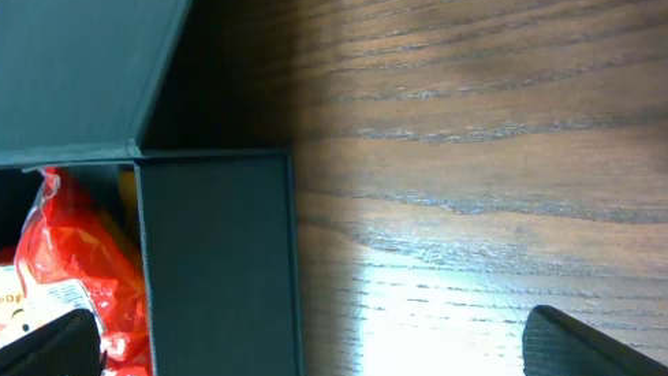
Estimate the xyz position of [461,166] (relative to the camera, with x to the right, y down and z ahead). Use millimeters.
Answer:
(46, -8, 167)

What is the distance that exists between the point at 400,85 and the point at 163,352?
0.426ft

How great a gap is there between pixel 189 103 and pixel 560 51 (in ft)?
0.56

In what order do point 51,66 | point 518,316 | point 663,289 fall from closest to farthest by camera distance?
point 663,289 → point 518,316 → point 51,66

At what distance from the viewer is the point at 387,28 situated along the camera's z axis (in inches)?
6.87

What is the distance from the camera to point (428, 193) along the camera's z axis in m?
0.17

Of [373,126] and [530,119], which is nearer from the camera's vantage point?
[530,119]

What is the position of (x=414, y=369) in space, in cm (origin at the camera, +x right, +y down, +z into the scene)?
(3.3, 7.4, 18.4)

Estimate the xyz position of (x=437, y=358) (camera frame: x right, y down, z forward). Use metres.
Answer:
(0.041, 0.067, 0.179)

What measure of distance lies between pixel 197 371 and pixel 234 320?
0.02m

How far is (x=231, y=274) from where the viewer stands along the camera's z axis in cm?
17.4

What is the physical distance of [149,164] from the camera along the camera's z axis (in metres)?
0.14

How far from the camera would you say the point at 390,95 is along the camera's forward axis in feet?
0.58

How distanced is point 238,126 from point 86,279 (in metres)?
0.10

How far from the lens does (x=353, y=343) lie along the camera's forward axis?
197 millimetres

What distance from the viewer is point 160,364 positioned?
0.478 ft

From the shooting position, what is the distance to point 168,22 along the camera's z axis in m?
0.15

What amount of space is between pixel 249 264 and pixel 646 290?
0.453ft

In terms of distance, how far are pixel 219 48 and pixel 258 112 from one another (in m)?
0.04

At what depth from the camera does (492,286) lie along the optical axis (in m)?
0.17

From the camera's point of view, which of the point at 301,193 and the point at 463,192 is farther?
the point at 301,193

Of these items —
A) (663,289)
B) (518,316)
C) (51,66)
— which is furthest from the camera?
(51,66)
